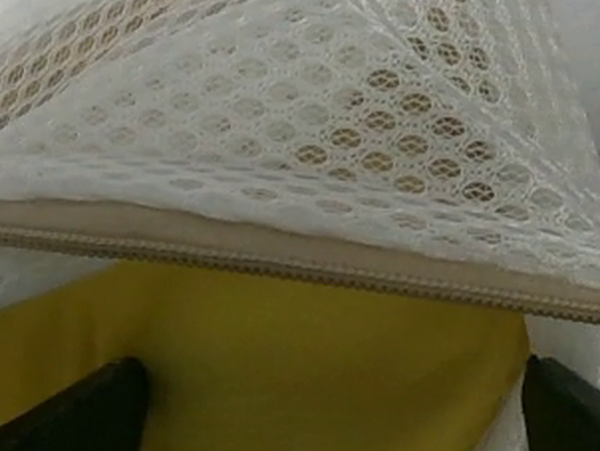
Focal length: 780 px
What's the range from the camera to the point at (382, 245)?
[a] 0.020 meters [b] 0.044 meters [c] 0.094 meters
c
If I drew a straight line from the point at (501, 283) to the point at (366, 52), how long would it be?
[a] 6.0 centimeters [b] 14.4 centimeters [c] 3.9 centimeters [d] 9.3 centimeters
c
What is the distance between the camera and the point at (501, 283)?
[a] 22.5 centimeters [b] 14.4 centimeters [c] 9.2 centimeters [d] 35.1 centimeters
c
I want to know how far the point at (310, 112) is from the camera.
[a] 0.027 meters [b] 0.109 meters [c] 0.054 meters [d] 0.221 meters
b
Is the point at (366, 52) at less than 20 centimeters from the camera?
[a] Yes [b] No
a
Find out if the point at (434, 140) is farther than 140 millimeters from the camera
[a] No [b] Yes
a
